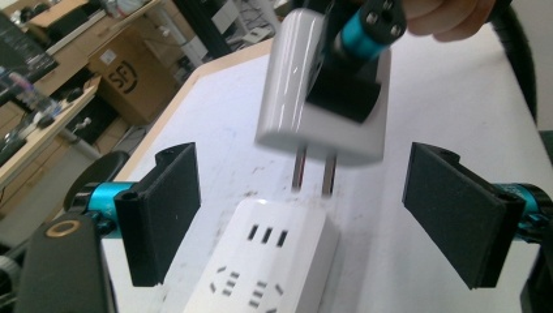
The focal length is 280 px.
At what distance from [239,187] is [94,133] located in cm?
239.8

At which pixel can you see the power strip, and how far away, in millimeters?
[274,268], 195 millimeters

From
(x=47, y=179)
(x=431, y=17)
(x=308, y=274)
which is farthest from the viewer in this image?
(x=47, y=179)

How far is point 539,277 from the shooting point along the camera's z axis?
0.06 metres

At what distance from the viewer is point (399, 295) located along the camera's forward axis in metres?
0.18

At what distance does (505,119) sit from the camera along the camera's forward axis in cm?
22.1

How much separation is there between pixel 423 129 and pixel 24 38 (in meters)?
1.53

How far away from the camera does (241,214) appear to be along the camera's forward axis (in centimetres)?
24.2

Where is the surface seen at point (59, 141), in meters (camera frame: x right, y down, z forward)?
(-1.251, -0.087, 1.615)

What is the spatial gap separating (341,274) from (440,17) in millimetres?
174

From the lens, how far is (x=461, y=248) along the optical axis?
78 mm

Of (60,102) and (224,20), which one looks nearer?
(60,102)

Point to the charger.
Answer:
[320, 84]

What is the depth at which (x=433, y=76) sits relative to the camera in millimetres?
287

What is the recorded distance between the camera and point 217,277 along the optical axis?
212mm

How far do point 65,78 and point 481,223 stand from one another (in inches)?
101.43

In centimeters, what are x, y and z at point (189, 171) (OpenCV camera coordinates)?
(-3.0, 0.5, 9.9)

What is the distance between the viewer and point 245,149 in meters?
0.36

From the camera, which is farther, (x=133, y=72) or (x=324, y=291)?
(x=133, y=72)
